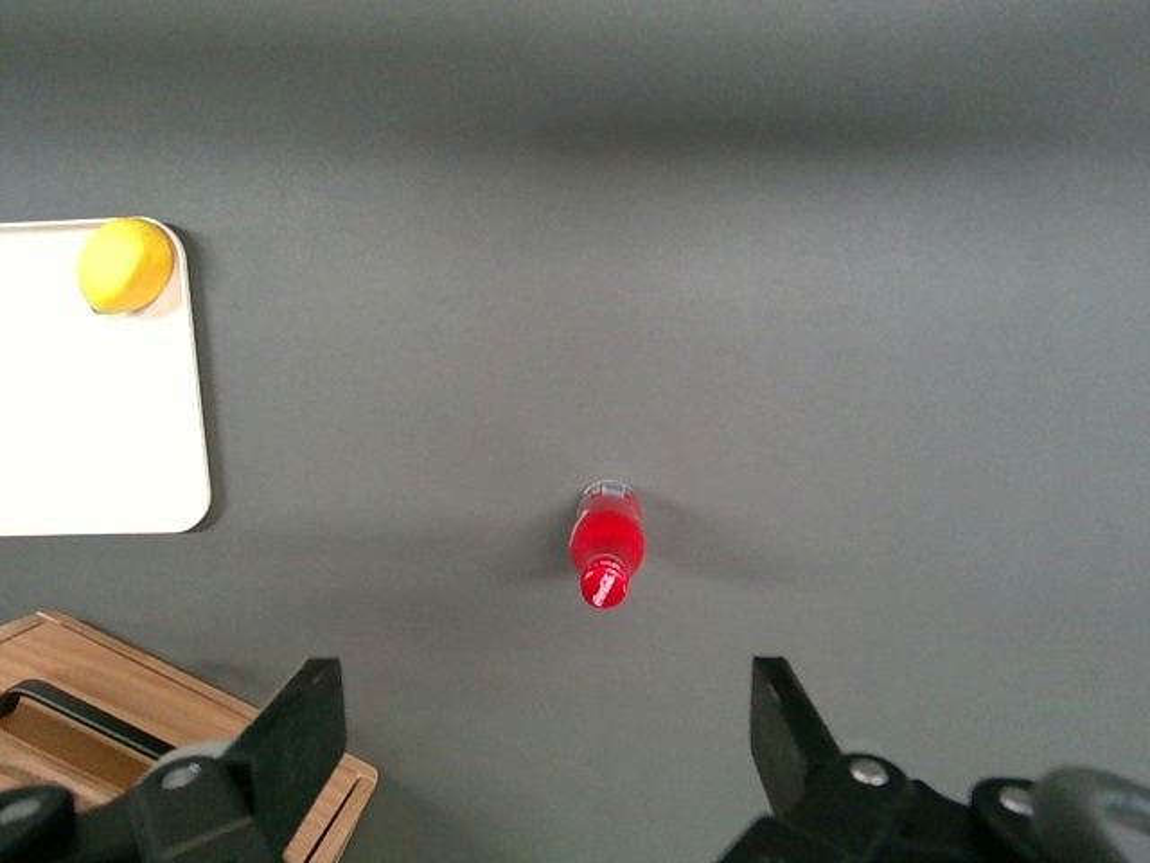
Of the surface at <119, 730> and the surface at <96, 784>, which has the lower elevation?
surface at <119, 730>
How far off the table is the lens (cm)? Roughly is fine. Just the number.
58
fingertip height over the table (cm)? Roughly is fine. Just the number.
44
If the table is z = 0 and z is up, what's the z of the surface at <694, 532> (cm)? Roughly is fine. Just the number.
0
